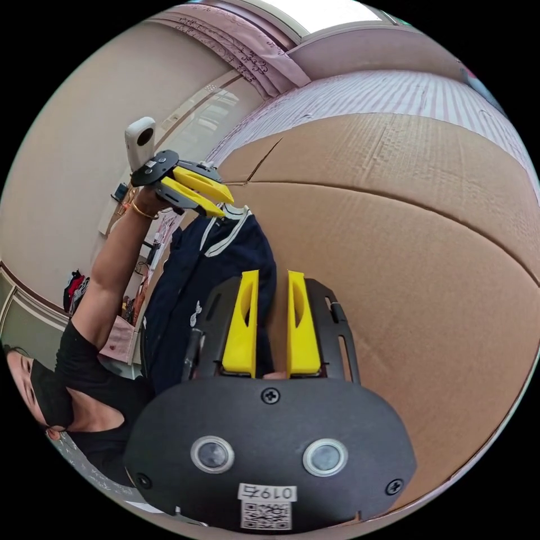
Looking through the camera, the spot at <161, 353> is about 62.0 centimetres away.
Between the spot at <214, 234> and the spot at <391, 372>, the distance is 66.0 centimetres.
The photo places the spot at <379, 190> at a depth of 25.7 centimetres.
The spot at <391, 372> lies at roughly 15.8 centimetres from the camera.
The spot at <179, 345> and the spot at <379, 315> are 64.0 centimetres apart.
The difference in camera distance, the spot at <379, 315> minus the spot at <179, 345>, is -31.5 centimetres.
